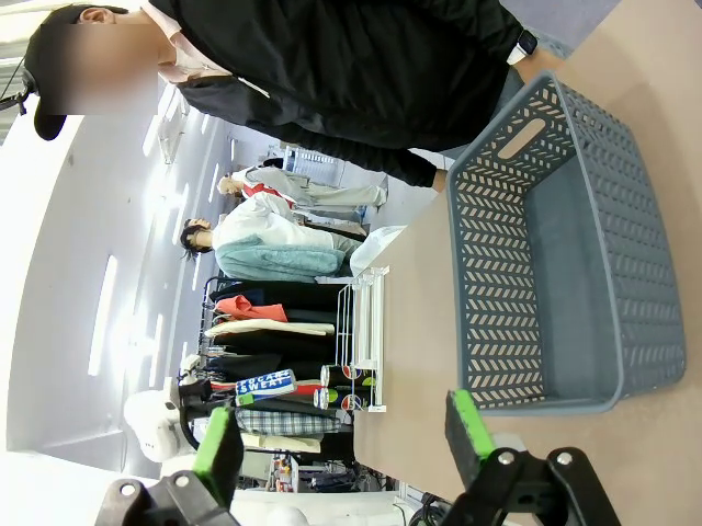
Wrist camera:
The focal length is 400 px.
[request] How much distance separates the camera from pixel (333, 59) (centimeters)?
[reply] 59.9 cm
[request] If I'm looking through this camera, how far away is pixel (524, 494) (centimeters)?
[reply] 8.7 cm
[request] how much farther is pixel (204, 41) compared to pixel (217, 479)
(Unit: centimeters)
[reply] 45.6 cm
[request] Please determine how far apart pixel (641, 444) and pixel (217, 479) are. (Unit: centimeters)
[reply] 43.8 cm
